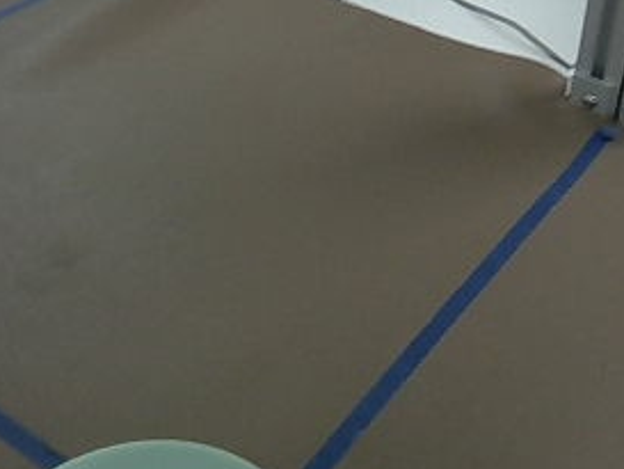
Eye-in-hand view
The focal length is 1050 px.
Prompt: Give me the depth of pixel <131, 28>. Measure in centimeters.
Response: 72.2 cm from the camera.

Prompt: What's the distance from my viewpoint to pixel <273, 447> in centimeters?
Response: 45.7 cm or so.

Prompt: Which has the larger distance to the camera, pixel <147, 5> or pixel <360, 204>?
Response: The more distant is pixel <147, 5>.

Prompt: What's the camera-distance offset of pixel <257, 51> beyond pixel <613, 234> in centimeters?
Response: About 13.8 cm further away.

